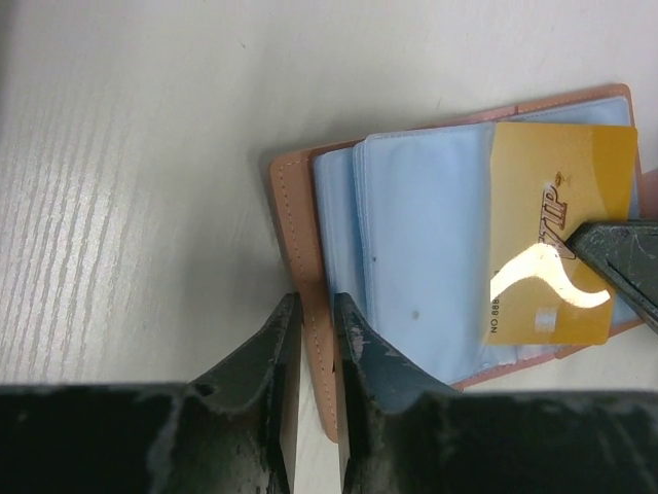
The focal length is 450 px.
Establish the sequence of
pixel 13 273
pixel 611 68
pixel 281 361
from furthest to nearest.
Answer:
pixel 611 68, pixel 13 273, pixel 281 361

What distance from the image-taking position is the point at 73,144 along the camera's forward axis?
0.409 feet

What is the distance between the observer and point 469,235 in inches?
6.25

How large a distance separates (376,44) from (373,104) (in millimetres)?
20

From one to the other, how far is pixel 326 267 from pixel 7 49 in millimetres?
108

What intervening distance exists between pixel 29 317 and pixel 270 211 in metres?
0.077

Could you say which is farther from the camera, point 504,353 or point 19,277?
point 504,353

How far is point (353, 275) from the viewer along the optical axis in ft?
0.485

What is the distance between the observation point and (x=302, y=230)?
0.479 feet

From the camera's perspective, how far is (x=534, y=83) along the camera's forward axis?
174 mm

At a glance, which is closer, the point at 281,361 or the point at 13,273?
the point at 281,361

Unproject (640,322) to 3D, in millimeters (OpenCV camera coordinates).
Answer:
(137, 33, 195)

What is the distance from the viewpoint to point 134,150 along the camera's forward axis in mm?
130

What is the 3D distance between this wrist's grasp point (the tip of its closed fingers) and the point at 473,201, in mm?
65

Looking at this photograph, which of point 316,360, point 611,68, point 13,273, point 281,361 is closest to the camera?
point 281,361

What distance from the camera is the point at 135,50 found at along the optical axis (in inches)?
5.00

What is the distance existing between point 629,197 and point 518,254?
0.050 metres

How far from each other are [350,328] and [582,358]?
0.481 ft

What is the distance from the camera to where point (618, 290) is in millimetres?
168

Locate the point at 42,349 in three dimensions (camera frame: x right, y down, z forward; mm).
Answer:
(-84, 30, 128)

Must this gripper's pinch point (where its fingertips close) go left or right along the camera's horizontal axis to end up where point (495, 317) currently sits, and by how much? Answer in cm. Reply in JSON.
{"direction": "right", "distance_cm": 6.6}

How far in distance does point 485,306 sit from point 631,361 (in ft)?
0.339

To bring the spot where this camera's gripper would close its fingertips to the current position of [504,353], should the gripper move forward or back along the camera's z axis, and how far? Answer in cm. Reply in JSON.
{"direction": "forward", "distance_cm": 2.5}

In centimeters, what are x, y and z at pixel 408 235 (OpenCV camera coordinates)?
(2.7, -0.4, 15.1)

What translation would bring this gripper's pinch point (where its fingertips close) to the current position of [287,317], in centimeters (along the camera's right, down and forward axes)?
(-0.7, -0.1, -3.3)

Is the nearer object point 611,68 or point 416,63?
point 416,63

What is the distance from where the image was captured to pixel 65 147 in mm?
124
